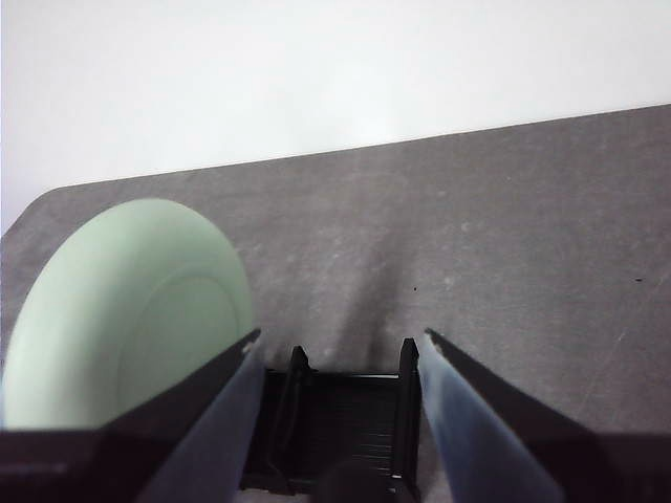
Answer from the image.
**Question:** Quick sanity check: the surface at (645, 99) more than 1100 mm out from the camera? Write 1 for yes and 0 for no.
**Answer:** 0

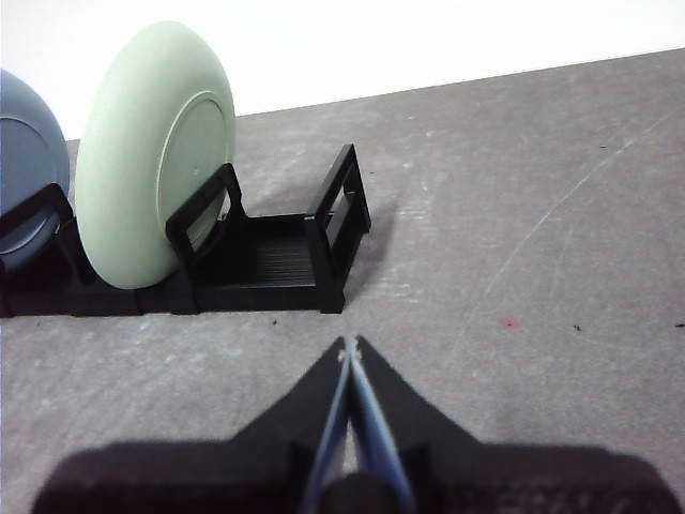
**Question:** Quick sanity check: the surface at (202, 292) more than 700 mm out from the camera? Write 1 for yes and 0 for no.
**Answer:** 0

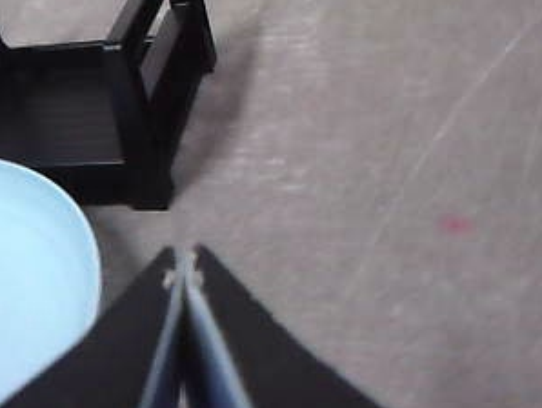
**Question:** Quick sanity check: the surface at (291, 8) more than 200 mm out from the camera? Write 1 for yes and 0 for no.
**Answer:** 1

